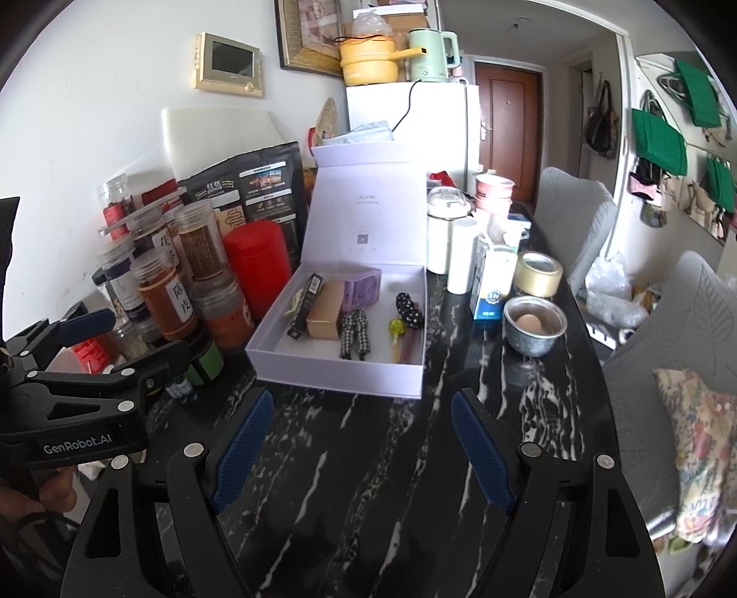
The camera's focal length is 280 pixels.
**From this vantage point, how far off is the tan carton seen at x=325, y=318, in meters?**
0.403

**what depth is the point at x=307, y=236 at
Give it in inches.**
20.2

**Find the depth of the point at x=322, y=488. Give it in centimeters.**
25.1

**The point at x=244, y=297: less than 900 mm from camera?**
Yep.

